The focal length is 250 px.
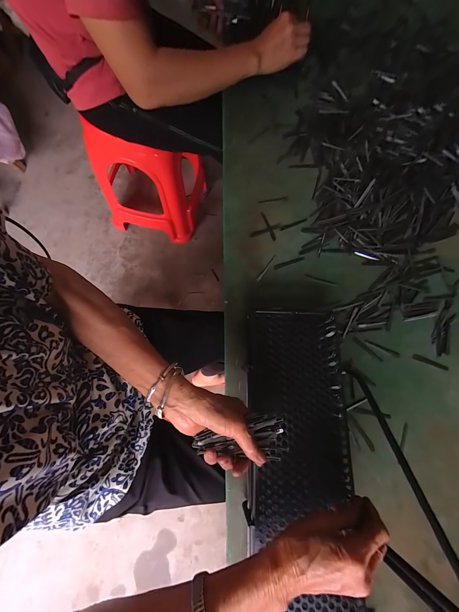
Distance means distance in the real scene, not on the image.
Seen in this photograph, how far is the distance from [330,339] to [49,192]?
1478 millimetres

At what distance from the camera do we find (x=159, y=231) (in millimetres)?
1117

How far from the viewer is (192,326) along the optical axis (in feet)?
1.761

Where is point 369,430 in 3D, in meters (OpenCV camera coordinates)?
(0.242, 0.221, 0.443)

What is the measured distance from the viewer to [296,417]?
1.506ft

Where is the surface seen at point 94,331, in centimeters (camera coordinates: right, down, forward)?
(-17.3, 3.3, 29.8)

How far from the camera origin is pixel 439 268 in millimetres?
541

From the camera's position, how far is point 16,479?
7.09 inches

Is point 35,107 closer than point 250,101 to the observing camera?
No

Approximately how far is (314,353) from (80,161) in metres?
1.490

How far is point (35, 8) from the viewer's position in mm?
464

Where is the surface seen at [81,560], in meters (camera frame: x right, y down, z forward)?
(-0.527, 0.905, 0.792)

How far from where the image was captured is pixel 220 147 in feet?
2.342

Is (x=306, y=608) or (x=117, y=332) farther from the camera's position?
(x=306, y=608)

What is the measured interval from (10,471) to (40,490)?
94 millimetres

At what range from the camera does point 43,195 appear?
47.36 inches

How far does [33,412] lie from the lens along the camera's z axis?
0.764 feet

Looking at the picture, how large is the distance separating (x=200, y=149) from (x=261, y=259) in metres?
0.457

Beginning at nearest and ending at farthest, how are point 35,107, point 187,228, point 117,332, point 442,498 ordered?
point 117,332 → point 442,498 → point 187,228 → point 35,107

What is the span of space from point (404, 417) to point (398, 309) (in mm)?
198

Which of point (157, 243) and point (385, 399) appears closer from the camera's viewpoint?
point (385, 399)

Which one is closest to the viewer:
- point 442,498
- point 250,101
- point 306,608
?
point 306,608

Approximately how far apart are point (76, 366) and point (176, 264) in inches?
33.70
